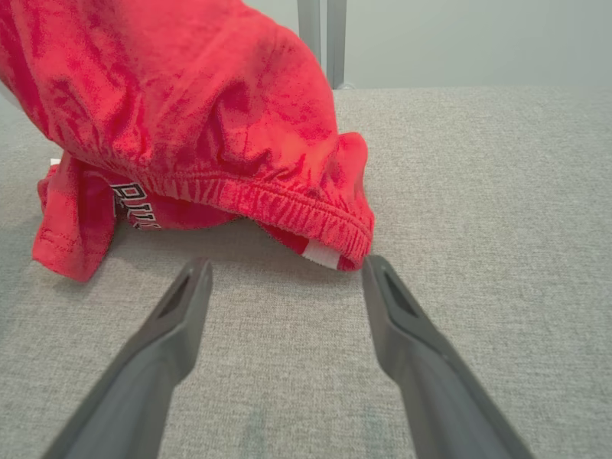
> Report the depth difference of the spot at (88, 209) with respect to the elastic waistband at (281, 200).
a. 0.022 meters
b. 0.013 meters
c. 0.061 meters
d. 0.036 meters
d. 0.036 meters
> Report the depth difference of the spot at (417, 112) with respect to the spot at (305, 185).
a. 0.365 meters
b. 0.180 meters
b. 0.180 meters
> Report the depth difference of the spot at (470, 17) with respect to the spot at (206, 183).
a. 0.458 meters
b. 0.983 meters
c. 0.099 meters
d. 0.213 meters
a. 0.458 meters
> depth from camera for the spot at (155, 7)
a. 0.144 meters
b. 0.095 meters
a. 0.144 meters
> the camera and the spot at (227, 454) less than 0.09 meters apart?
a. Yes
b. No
b. No
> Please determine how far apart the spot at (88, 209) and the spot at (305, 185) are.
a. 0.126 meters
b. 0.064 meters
a. 0.126 meters
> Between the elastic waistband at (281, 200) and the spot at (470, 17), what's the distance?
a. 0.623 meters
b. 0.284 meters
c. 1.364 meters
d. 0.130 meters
a. 0.623 meters
